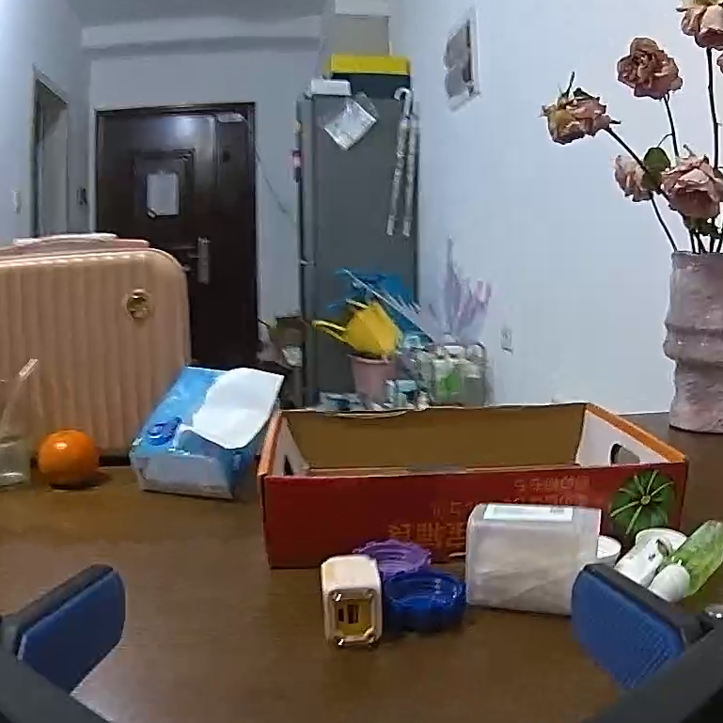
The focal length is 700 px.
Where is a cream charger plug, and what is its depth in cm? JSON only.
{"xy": [352, 604], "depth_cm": 39.2}
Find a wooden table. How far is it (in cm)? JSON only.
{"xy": [185, 589], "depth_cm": 46.4}
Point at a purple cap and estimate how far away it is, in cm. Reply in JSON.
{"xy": [397, 552], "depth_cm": 47.6}
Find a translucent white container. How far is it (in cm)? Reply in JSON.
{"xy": [528, 557], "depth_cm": 41.3}
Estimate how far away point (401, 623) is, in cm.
41.0
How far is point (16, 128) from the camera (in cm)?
306.6
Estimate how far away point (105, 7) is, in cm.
390.2
